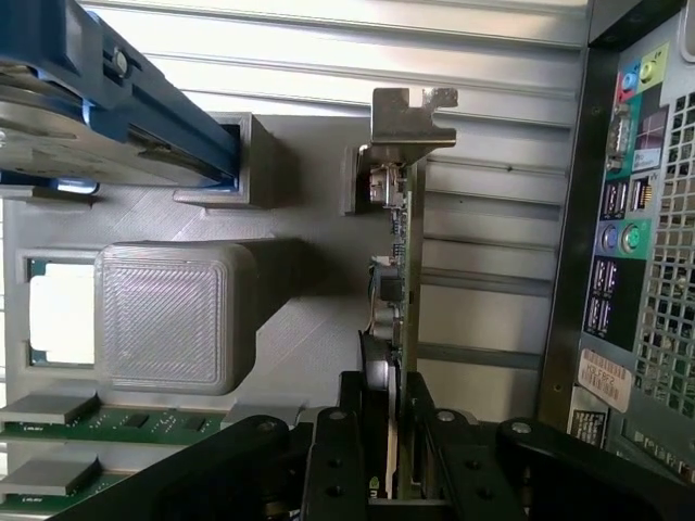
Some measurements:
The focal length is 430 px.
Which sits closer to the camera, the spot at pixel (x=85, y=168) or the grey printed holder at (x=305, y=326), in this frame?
The spot at pixel (x=85, y=168)
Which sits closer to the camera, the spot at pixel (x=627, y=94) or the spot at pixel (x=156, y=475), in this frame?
The spot at pixel (x=156, y=475)
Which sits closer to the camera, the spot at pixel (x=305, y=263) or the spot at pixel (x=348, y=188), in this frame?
The spot at pixel (x=348, y=188)
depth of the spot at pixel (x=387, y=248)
~21.9 cm
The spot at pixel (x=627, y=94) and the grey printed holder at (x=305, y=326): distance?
~18.4 cm
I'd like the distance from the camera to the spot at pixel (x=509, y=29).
~21.5 cm
